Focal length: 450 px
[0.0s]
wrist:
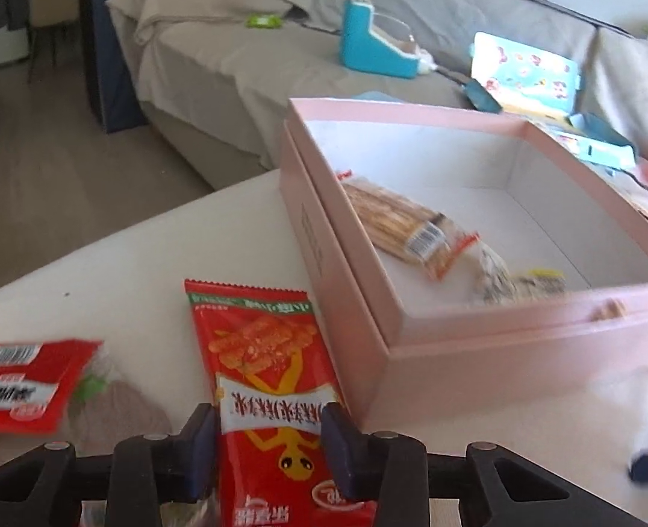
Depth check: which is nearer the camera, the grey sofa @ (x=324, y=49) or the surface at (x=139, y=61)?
the grey sofa @ (x=324, y=49)

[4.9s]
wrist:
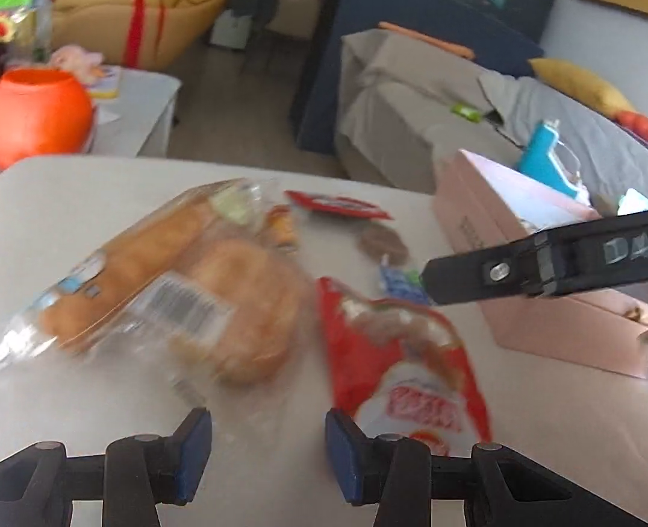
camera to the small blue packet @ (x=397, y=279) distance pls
11.6in

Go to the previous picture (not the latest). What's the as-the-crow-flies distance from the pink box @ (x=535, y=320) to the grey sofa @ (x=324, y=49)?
41.6in

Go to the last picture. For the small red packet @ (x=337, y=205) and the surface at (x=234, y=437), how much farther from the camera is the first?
6.8in

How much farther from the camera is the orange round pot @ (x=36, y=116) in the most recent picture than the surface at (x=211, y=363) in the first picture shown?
9.9in

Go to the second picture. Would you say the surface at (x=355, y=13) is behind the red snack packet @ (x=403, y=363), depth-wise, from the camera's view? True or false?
true

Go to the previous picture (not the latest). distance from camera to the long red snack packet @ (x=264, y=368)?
6.4in

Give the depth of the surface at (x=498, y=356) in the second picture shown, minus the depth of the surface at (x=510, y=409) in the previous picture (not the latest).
3.4in

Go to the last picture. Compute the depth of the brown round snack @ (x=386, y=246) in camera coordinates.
12.7in

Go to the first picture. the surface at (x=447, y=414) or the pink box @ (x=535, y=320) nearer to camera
the pink box @ (x=535, y=320)

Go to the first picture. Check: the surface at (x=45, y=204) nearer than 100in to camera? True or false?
true

